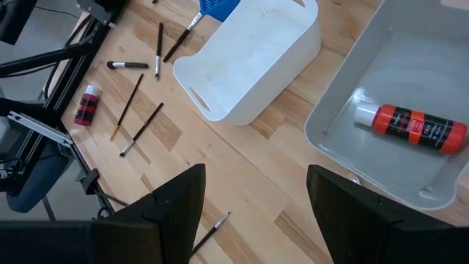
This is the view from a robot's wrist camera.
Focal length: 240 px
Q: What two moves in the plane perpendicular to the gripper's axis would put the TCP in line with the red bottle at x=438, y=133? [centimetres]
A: Right: 19.6 cm and down: 2.8 cm
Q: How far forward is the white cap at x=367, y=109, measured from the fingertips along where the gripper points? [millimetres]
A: Approximately 176 mm
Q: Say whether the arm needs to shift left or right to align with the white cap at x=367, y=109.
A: Right
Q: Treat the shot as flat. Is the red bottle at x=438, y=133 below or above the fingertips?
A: Above
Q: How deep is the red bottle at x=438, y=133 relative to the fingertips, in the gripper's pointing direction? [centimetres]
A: Approximately 12.9 cm
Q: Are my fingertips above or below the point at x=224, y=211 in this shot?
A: Above
